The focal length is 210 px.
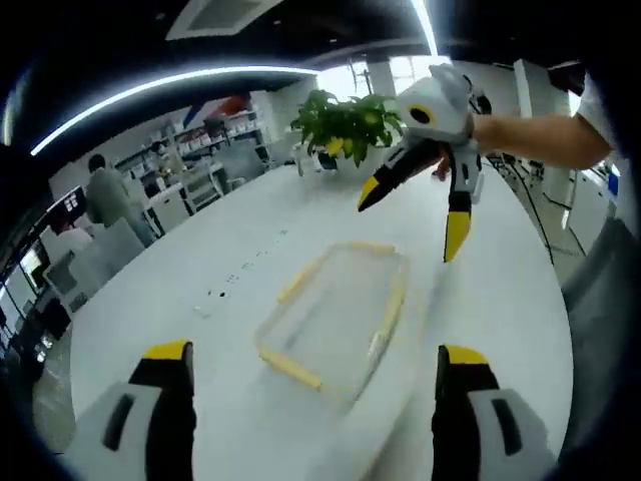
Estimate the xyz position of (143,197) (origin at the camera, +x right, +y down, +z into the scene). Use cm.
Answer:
(-236.4, -69.2, 210.8)

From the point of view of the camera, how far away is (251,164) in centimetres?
245.5

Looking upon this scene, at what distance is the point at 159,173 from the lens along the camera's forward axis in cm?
372.9

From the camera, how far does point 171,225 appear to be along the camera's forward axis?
2.356 m

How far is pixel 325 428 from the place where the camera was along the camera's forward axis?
154mm

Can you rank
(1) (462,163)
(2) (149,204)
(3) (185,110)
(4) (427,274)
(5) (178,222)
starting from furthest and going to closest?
(3) (185,110)
(5) (178,222)
(2) (149,204)
(4) (427,274)
(1) (462,163)

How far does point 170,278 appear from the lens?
44.2 centimetres

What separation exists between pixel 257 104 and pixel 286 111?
0.984m

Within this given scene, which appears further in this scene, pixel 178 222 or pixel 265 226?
pixel 178 222

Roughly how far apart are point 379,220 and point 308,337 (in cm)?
30.2

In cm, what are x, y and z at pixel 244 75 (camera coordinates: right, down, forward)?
(-185.7, -448.1, 386.7)

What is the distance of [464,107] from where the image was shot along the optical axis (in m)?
0.135

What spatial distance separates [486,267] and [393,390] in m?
0.253

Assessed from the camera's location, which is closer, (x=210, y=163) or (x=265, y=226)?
(x=265, y=226)

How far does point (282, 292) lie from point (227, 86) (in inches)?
247.75

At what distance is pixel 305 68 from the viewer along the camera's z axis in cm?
431.7

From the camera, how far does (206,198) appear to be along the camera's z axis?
2.760 metres
